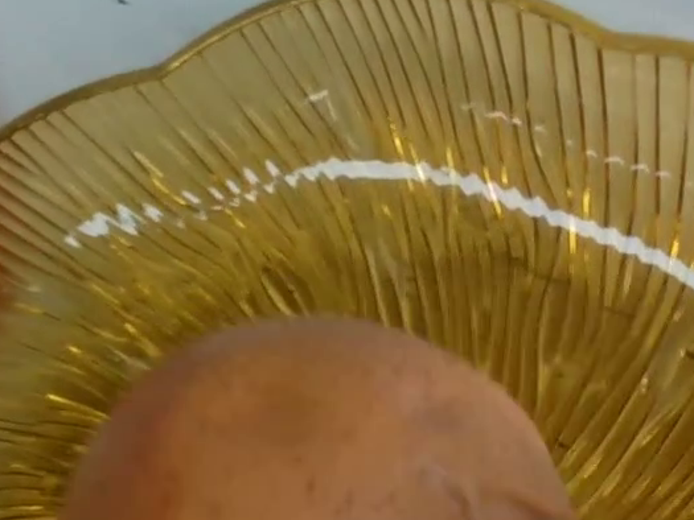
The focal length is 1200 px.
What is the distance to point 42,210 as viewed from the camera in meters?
0.253

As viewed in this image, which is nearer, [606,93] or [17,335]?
[606,93]

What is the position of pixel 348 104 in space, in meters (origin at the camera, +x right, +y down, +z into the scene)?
(0.000, -0.029, 0.232)

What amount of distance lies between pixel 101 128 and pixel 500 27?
0.275 ft

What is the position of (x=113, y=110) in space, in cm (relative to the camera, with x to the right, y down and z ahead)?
(-4.7, -3.0, 24.3)

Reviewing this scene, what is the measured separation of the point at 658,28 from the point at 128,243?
0.395 feet

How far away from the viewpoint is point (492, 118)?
221 millimetres

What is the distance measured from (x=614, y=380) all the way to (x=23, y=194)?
0.416 feet

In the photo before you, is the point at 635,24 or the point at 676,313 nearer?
the point at 676,313

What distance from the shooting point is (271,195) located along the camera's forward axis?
0.246 meters

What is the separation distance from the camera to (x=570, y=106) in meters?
0.215

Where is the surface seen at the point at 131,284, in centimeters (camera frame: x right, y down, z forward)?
(-4.6, 0.5, 25.6)

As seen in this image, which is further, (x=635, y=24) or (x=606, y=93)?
(x=635, y=24)

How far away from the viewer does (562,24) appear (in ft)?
0.692

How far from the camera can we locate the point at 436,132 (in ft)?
0.741

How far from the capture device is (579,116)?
215mm

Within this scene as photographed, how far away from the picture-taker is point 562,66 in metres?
0.213

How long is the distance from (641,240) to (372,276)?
0.053 meters

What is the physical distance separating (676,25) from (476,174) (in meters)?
0.065

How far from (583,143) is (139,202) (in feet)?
0.308

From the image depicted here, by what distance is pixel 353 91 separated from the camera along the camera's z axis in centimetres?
23.0
